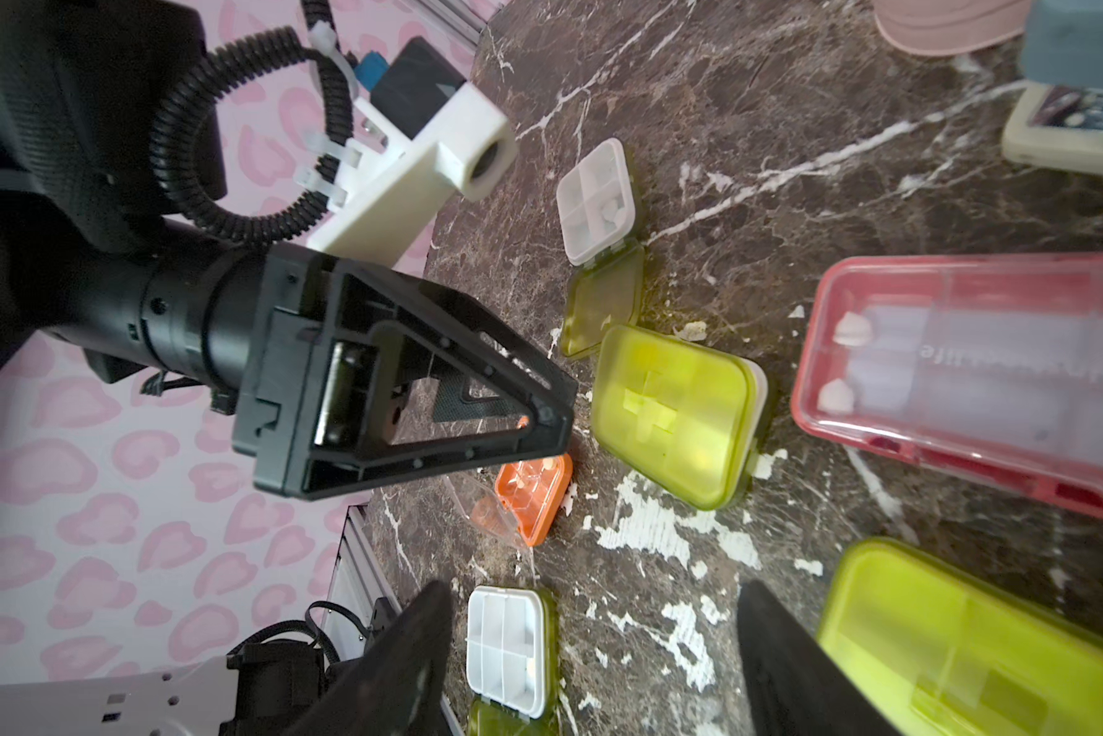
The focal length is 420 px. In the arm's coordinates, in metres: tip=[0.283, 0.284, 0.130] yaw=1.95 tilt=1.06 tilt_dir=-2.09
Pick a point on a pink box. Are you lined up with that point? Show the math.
Pink box: at (1001, 377)
Where the gripper would land if lowered straight down: (809, 557)
Gap right in the picture ~ 0.071 m
Gap up in the picture ~ 0.056 m
Picture right, in the arm's axes = (cos(yaw), sin(yaw)) = (cos(1.95), sin(1.95)) = (-0.370, 0.929)
Picture up, in the arm's axes = (-sin(yaw), cos(yaw)) = (-0.929, -0.370)
Move = gap right * picture right + gap up * picture up = 0.071 * (-0.370, 0.929) + 0.056 * (-0.929, -0.370) = (-0.078, 0.045) m
Goal = tip + move = (0.283, 0.284) + (-0.078, 0.045) = (0.205, 0.329) m
Distance to move = sqrt((-0.078)**2 + 0.045**2) = 0.090 m
Lined up (within 0.02 m)? 0.090 >= 0.02, so no
